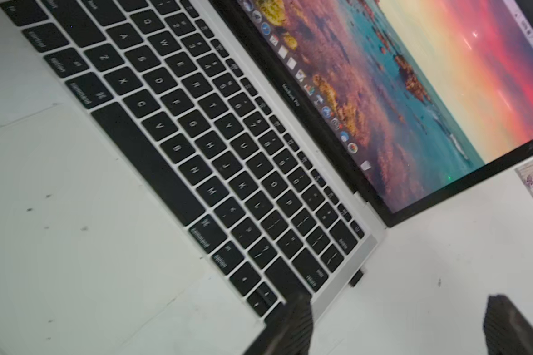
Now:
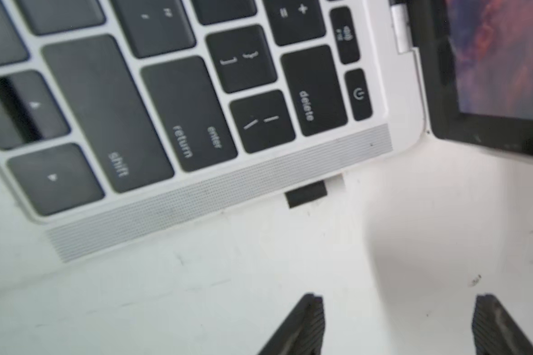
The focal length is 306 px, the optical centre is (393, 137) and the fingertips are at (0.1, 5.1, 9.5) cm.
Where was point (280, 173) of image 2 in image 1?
[345, 275]
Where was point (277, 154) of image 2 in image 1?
[341, 267]
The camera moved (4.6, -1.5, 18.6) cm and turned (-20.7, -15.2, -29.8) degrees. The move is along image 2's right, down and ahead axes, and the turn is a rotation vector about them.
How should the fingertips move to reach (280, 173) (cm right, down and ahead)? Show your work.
Match in image 1: (345, 275)
Lens distortion: small, but non-square pixels can throw off triangulation
Estimated depth ≈ 10.9 cm
Right of the camera = (x − centre x) × depth ÷ focal length = (280 − 393) × 10.9 ÷ 306 = -4.0 cm
Down from the camera = (y − centre y) × depth ÷ focal length = (173 − 137) × 10.9 ÷ 306 = 1.3 cm
From the fingertips = (right, down, depth) − fingertips = (-4.0, 1.3, 10.9) − (0.1, 5.1, 9.5) = (-4.1, -3.8, 1.4) cm
Is that point where the fingertips would close? no
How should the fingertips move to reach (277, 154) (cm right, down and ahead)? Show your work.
Match in image 1: (341, 267)
Lens distortion: small, but non-square pixels can throw off triangulation
Estimated depth ≈ 10.7 cm
Right of the camera = (x − centre x) × depth ÷ focal length = (277 − 393) × 10.7 ÷ 306 = -4.1 cm
Down from the camera = (y − centre y) × depth ÷ focal length = (154 − 137) × 10.7 ÷ 306 = 0.6 cm
From the fingertips = (right, down, depth) − fingertips = (-4.1, 0.6, 10.7) − (0.1, 5.1, 9.5) = (-4.2, -4.5, 1.2) cm
Is that point where the fingertips would close? no
